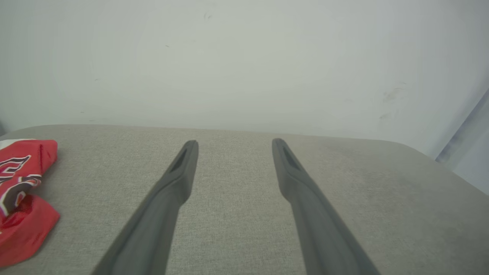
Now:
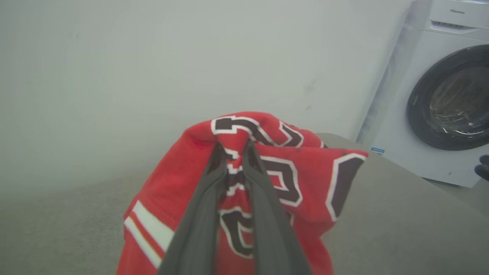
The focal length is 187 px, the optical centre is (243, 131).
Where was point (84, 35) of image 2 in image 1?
[202, 15]
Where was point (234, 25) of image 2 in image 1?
[319, 18]
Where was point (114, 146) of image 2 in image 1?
[201, 107]
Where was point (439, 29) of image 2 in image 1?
out of view
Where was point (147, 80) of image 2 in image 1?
[238, 57]
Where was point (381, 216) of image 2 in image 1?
[437, 206]
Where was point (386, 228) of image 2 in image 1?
[440, 215]
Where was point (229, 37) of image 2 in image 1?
[312, 29]
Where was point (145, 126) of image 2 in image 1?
[227, 96]
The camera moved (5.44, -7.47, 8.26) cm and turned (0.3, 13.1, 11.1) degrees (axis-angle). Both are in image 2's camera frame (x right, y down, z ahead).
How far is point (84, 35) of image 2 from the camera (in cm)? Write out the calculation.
Same point in image 1: (202, 15)
Lens distortion: too large to triangulate
Estimated depth ≈ 38.0 cm
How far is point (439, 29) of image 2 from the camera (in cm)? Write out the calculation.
Same point in image 1: out of view, so can't triangulate
Estimated depth ≈ 68.9 cm
